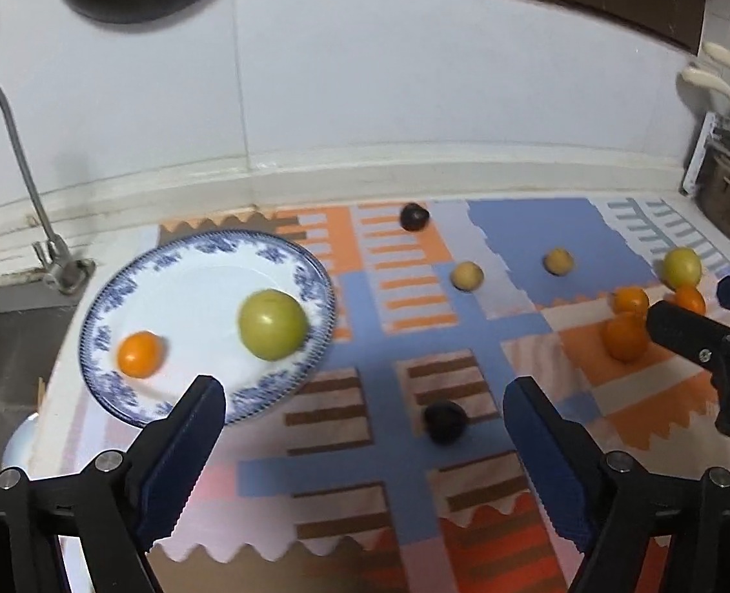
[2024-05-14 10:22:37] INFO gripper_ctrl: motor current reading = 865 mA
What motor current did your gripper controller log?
The gripper controller logged a motor current of 865 mA.

Can you estimate how far the yellow-green fruit at (x=682, y=266) is from the blue-rimmed white plate at (x=130, y=288) (meters)? Answer in JSON.
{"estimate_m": 0.545}

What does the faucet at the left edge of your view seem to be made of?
It seems to be made of metal.

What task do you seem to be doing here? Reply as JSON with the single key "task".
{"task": "sorting or moving fruit between the counter and a plate"}

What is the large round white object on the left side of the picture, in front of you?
It is a white plate with a blue floral rim.

